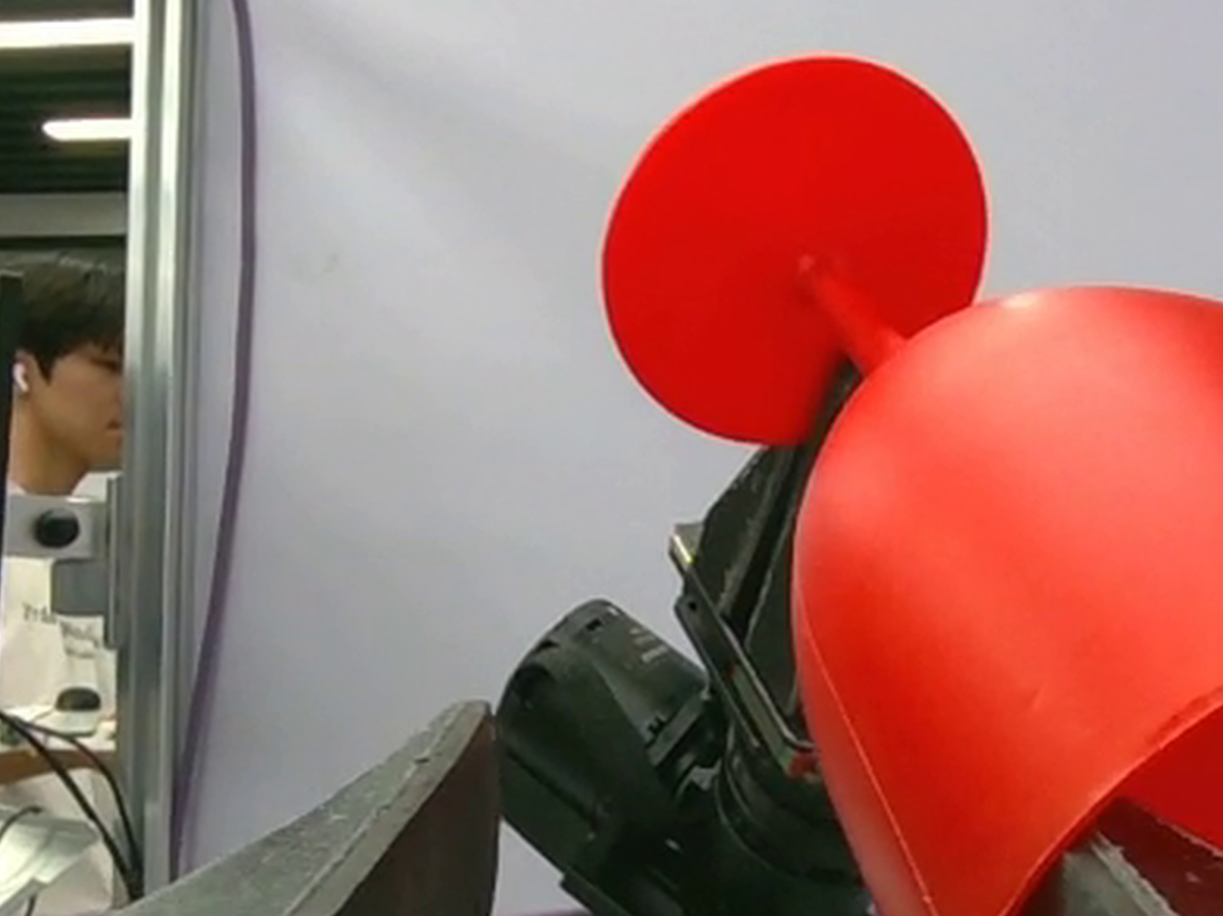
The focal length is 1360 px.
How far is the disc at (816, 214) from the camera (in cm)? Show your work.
Real span ≈ 7.6 cm
Edge pixels: (629, 366), (944, 111)
Apparent span = √((944 - 629)² + (366 - 111)²) = 405 px
Depth = focal length × real span / apparent span = 1360 × 7.6 / 405 = 25.5 cm
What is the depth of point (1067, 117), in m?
0.722
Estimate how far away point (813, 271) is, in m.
0.256
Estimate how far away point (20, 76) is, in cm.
416.4
